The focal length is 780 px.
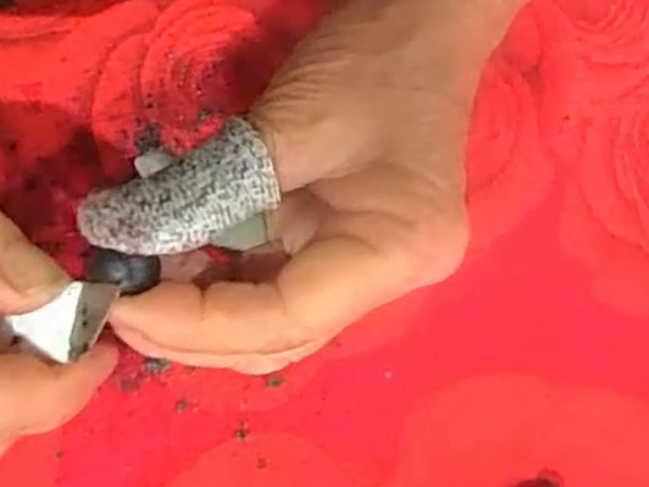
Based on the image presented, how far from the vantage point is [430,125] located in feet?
0.628

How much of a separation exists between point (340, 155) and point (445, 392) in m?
0.100

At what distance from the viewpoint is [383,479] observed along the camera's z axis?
24.7cm

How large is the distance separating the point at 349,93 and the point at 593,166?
11.8 cm

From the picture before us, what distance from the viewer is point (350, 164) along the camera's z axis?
0.628 ft

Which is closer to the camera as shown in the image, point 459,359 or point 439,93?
point 439,93

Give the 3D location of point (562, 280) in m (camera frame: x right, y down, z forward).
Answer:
(0.079, 0.012, 0.260)

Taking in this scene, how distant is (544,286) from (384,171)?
3.78 inches

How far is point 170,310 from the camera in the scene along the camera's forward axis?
0.583ft

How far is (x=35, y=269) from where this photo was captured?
0.580 ft

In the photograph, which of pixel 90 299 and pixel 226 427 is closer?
pixel 90 299

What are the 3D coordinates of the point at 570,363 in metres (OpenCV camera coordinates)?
(0.080, 0.038, 0.254)

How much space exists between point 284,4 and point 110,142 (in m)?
0.078

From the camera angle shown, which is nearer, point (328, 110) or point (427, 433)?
point (328, 110)

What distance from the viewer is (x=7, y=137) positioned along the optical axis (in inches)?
10.19

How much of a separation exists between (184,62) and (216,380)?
0.109 meters

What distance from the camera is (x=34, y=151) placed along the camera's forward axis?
0.258 meters

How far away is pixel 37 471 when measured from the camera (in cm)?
24.1

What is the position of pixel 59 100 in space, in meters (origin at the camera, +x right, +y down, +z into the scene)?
(-0.090, -0.049, 0.262)

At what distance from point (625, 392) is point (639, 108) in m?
0.098

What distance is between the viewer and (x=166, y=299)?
0.178 meters
